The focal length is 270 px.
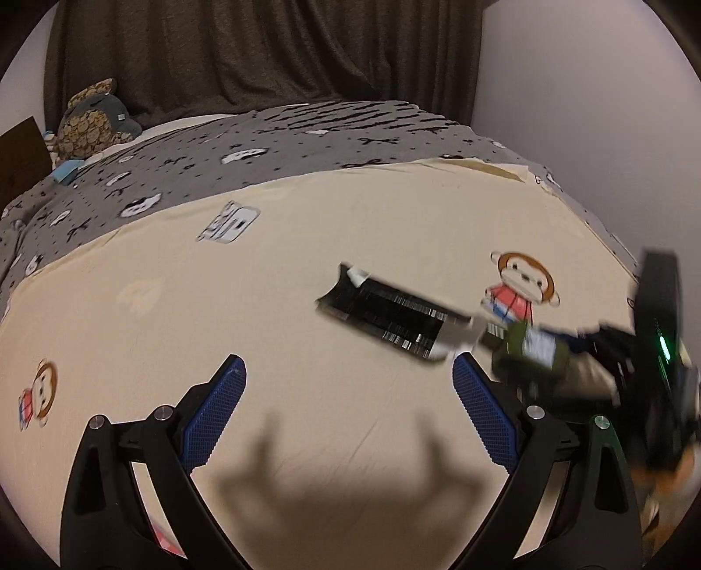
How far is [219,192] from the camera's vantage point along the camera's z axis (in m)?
0.367

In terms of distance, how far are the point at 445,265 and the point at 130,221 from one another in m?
0.472

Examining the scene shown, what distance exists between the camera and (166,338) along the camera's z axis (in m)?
0.199

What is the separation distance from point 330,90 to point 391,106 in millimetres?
426

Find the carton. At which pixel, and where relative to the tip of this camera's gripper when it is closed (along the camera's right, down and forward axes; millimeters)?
[386, 317], offset (28, -7, 81)

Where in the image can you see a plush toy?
(94,118)

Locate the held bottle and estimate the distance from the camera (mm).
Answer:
(532, 346), 170 mm

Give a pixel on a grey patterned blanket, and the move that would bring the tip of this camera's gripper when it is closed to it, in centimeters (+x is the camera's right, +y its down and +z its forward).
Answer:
(218, 148), offset (-30.6, -34.4, 38.7)

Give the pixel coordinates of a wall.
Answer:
(591,109)

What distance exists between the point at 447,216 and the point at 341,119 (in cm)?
56.1

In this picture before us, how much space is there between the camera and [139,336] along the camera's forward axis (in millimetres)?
197

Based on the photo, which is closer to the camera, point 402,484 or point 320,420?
point 402,484

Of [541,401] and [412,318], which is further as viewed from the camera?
[412,318]

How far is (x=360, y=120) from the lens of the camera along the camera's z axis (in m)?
0.691

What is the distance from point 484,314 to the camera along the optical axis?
224 millimetres

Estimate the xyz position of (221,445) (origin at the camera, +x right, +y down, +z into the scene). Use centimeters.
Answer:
(-8.8, 11.1, 14.4)

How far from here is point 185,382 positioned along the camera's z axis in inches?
6.82

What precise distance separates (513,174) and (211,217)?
1.717ft

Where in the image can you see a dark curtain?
(262, 52)

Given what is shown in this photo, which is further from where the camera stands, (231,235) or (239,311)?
(231,235)

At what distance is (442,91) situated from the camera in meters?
1.219

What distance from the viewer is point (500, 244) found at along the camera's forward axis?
0.293 metres

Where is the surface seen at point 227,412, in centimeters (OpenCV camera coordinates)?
(-4.8, 5.1, 8.9)
